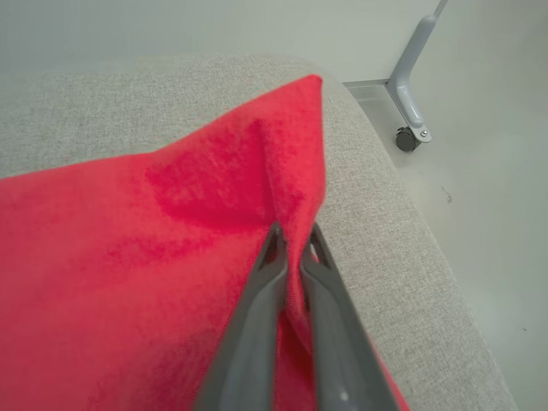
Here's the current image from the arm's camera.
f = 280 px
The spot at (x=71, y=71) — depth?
~8.9 inches
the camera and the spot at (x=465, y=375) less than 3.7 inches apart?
no
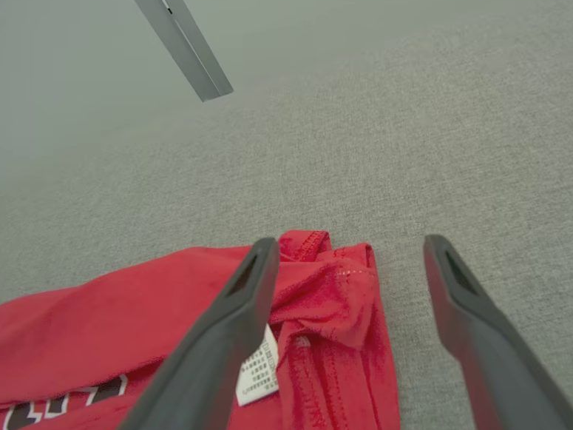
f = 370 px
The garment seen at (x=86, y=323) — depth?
~8.9 inches
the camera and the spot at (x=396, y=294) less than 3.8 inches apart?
no
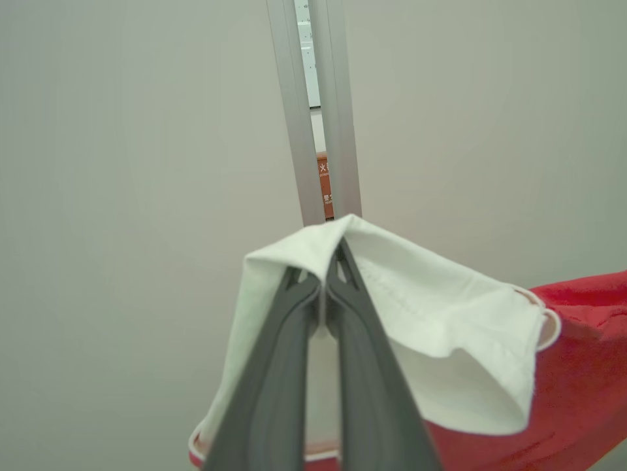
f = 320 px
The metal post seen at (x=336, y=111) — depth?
~15.5 inches
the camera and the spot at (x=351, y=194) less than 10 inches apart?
no
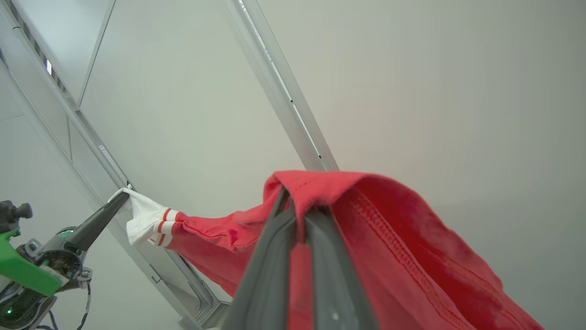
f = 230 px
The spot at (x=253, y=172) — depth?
~24.7 inches
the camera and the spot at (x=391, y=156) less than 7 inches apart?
no
